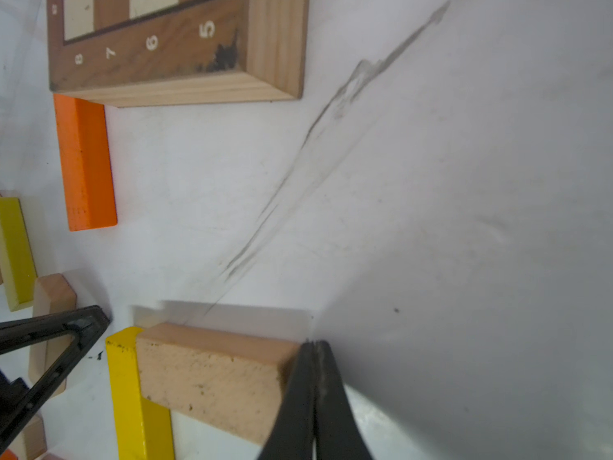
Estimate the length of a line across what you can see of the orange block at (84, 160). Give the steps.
Physical size ≈ 2.8 cm
Edges: (61, 163), (109, 157)
Size in pixels = sqrt((109 - 61)^2 + (163 - 157)^2) = 48 px
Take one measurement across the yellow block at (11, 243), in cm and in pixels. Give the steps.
Physical size ≈ 8.9 cm
Edges: (1, 197), (26, 307)
Size in pixels = sqrt((26 - 1)^2 + (307 - 197)^2) = 113 px
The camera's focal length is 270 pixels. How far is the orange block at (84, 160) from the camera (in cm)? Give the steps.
Depth = focal length * physical size / size in pixels = 270 * 2.8 / 48 = 15.8 cm
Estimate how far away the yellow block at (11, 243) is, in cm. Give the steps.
Depth = focal length * physical size / size in pixels = 270 * 8.9 / 113 = 21.3 cm
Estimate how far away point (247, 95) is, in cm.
9.4
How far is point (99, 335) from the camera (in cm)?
16.2
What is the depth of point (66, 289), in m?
0.19
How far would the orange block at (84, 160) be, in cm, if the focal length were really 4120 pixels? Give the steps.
Depth = focal length * physical size / size in pixels = 4120 * 2.8 / 48 = 240.3 cm
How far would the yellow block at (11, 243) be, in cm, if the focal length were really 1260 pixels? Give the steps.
Depth = focal length * physical size / size in pixels = 1260 * 8.9 / 113 = 99.2 cm
